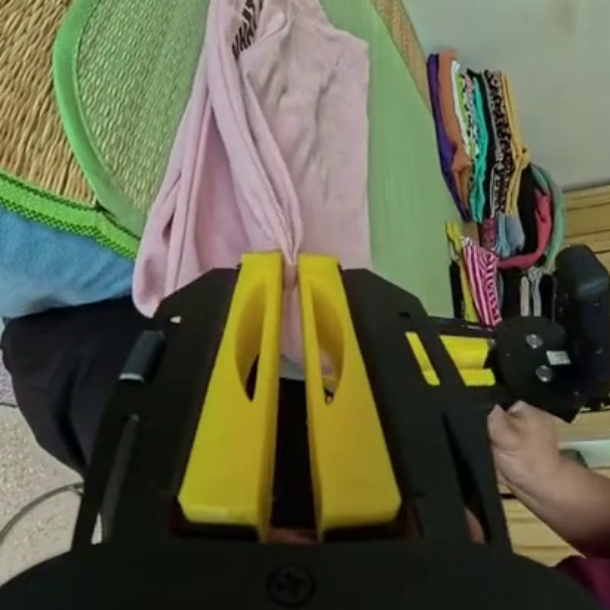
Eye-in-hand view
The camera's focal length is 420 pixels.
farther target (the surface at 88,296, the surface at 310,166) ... surface at 310,166
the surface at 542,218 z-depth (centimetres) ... 183
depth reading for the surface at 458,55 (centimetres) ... 145
